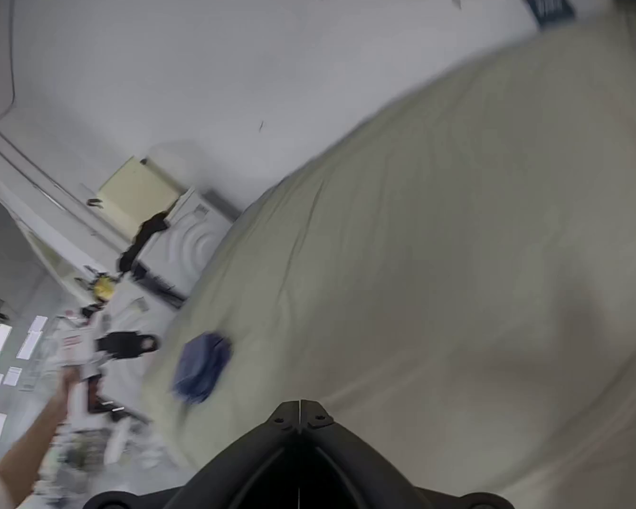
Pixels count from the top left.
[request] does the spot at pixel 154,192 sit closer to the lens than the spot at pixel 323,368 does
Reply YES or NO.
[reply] NO.
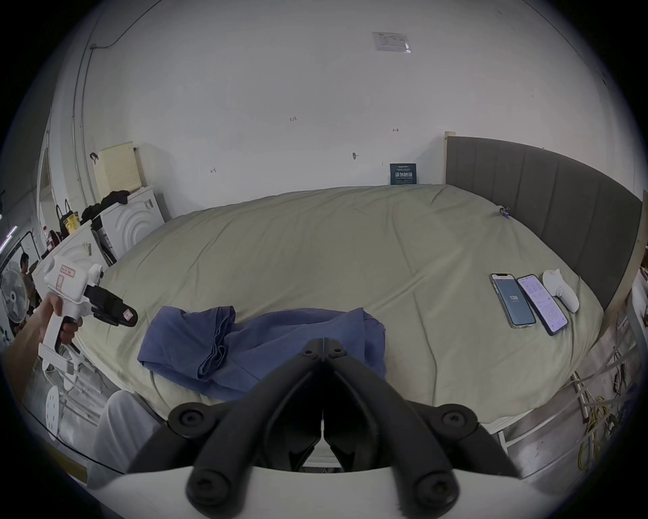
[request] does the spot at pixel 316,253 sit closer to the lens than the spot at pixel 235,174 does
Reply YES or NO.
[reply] YES.
